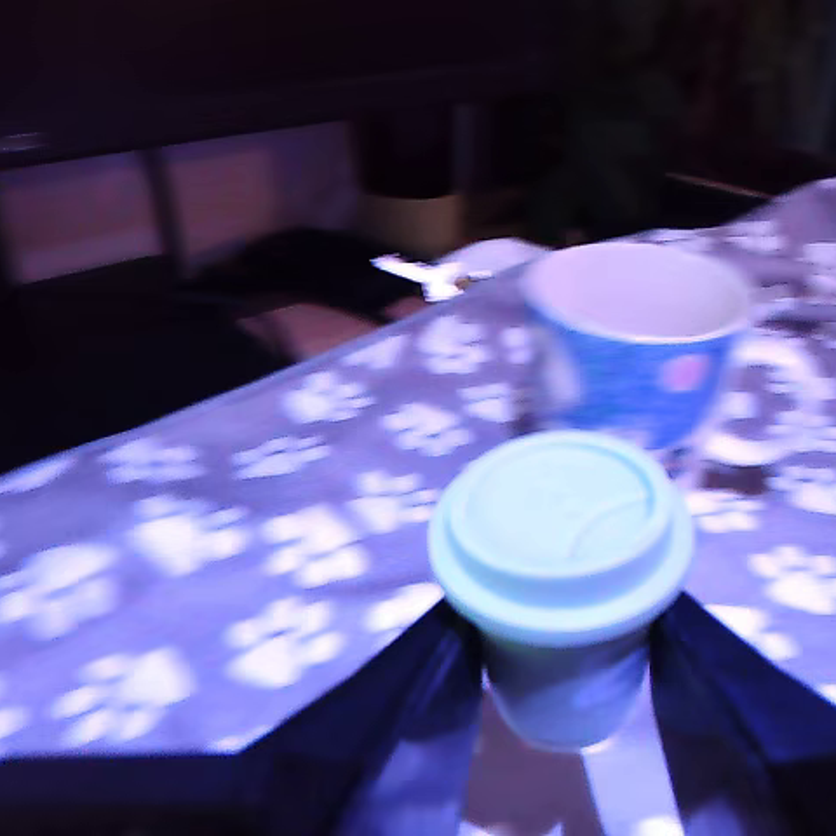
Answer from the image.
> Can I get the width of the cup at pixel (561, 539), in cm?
3 centimetres or so.
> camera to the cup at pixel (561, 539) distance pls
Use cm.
10 centimetres or so.
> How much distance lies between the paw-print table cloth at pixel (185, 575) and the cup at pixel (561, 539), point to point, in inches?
Looks like 7 inches.
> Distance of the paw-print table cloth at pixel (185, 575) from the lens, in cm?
25 centimetres or so.
